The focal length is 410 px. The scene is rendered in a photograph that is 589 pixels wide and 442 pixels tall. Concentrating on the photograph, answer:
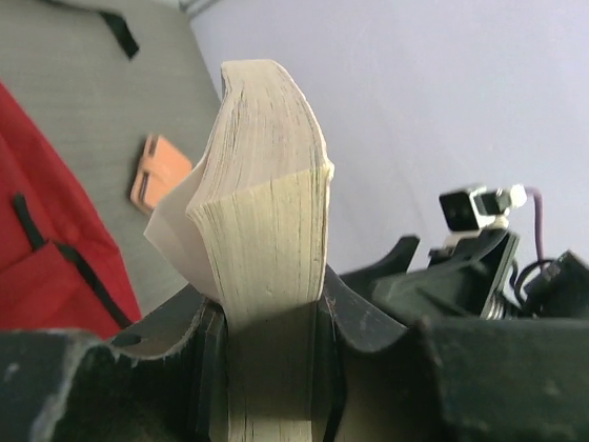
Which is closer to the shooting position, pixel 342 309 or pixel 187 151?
pixel 342 309

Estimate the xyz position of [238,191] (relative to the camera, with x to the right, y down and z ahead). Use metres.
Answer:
(-0.012, -0.007, 0.091)

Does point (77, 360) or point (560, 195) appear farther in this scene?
point (560, 195)

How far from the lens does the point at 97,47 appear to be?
490 millimetres

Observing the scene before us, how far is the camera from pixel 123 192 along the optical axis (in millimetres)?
458

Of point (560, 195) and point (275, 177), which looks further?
point (560, 195)

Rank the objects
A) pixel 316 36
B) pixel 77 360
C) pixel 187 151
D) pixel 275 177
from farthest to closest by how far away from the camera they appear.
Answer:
pixel 316 36, pixel 187 151, pixel 275 177, pixel 77 360

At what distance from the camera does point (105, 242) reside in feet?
1.172

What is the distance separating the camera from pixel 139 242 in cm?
45.6

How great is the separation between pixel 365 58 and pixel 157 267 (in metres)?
0.464

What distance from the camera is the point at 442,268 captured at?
1.021 ft

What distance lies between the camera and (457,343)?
0.113 ft

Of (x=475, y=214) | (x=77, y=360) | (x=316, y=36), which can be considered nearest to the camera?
(x=77, y=360)

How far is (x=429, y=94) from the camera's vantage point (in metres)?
0.648

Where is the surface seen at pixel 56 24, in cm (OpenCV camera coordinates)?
(-26.7, -22.0, 44.4)

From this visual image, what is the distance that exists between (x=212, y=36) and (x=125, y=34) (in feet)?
0.814

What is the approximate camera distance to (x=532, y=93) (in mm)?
601

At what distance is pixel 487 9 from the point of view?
1.960 feet

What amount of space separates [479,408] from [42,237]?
322mm

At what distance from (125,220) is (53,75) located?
170 millimetres

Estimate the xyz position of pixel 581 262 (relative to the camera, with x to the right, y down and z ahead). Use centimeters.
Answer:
(23.8, 3.4, 34.9)

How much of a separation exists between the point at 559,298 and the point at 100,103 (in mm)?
503

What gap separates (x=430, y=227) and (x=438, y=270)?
1.319 feet
